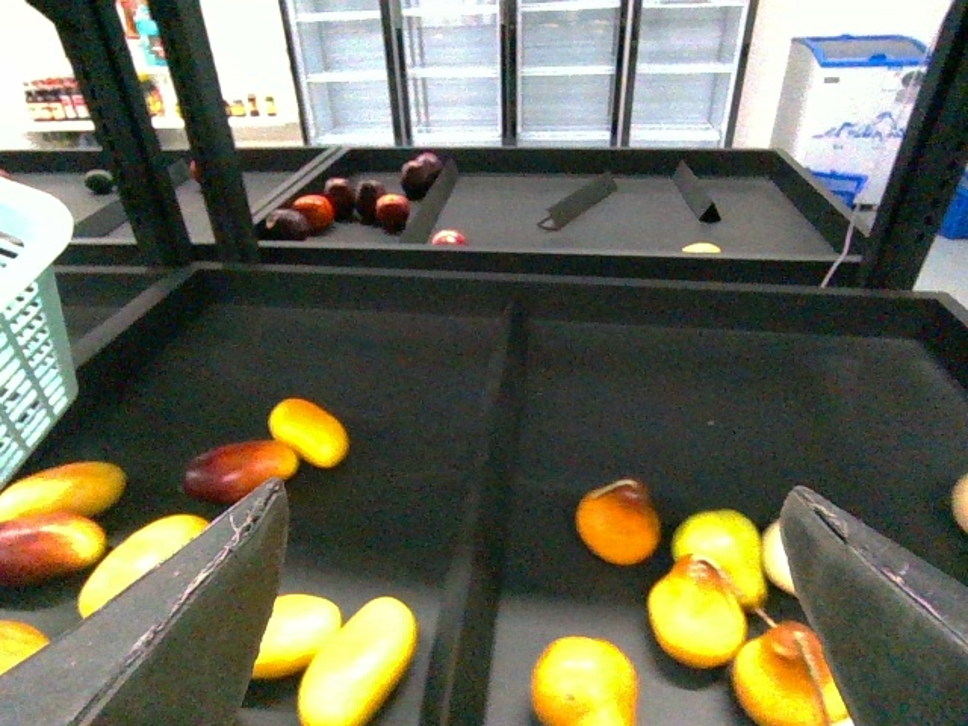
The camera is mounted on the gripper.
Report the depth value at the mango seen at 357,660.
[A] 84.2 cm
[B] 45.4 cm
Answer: B
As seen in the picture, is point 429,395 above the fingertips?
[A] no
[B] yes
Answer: B
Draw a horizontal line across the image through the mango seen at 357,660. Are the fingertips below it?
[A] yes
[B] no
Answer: B
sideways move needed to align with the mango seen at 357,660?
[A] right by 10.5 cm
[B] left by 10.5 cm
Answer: B
